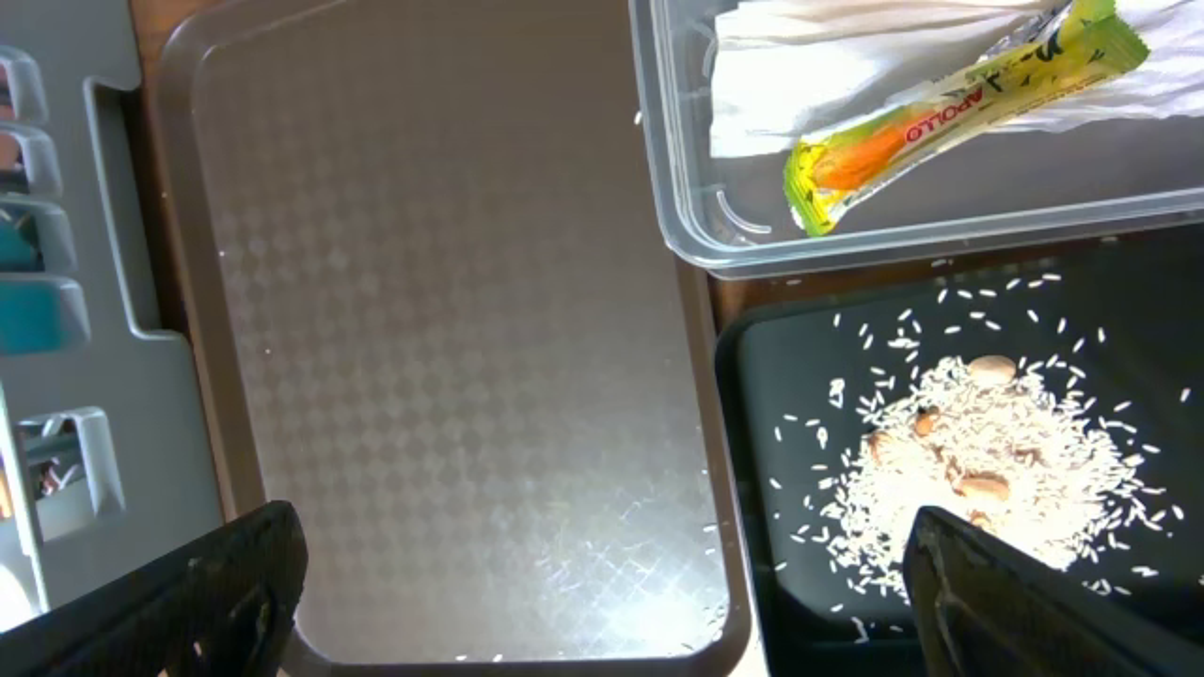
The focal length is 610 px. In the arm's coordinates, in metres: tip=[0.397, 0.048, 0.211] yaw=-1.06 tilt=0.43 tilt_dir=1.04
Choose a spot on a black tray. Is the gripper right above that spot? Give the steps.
Black tray: at (1125, 290)
Where the gripper would land: (696, 383)
Offset right in the picture ≈ 0.180 m
Offset up in the picture ≈ 0.047 m
Picture right, in the arm's axes = (cos(yaw), sin(yaw)) = (cos(-1.06), sin(-1.06)) = (0.489, -0.872)
Picture up, in the arm's axes = (-sin(yaw), cos(yaw)) = (0.872, 0.489)
Move = offset right · picture right + offset up · picture up = 0.180 · (0.489, -0.872) + 0.047 · (0.872, 0.489) = (0.129, -0.134) m
Goal = tip + move = (0.397, 0.048) + (0.129, -0.134) = (0.526, -0.086) m
Distance to move = √(0.129² + (-0.134)²) = 0.186 m
Lined up (within 0.02 m)? 0.186 ≥ 0.02, so no
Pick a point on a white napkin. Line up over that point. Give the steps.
White napkin: at (817, 57)
Where the gripper would land: (696, 383)
Offset right in the picture ≈ 0.051 m
Offset up in the picture ≈ 0.144 m
Picture right, in the arm's axes = (cos(yaw), sin(yaw)) = (cos(-1.06), sin(-1.06)) = (0.489, -0.872)
Picture up, in the arm's axes = (-sin(yaw), cos(yaw)) = (0.872, 0.489)
Move = offset right · picture right + offset up · picture up = 0.051 · (0.489, -0.872) + 0.144 · (0.872, 0.489) = (0.151, 0.026) m
Goal = tip + move = (0.397, 0.048) + (0.151, 0.026) = (0.548, 0.074) m
Distance to move = √(0.151² + 0.026²) = 0.153 m
Lined up before the move (within 0.02 m)? 0.153 ≥ 0.02, so no
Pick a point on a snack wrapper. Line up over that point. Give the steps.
Snack wrapper: at (1084, 47)
Where the gripper would land: (696, 383)
Offset right in the picture ≈ 0.145 m
Offset up in the picture ≈ 0.136 m
Picture right, in the arm's axes = (cos(yaw), sin(yaw)) = (cos(-1.06), sin(-1.06)) = (0.489, -0.872)
Picture up, in the arm's axes = (-sin(yaw), cos(yaw)) = (0.872, 0.489)
Move = offset right · picture right + offset up · picture up = 0.145 · (0.489, -0.872) + 0.136 · (0.872, 0.489) = (0.189, -0.060) m
Goal = tip + move = (0.397, 0.048) + (0.189, -0.060) = (0.586, -0.012) m
Distance to move = √(0.189² + (-0.060)²) = 0.198 m
Lined up before the move (within 0.02 m)? 0.198 ≥ 0.02, so no
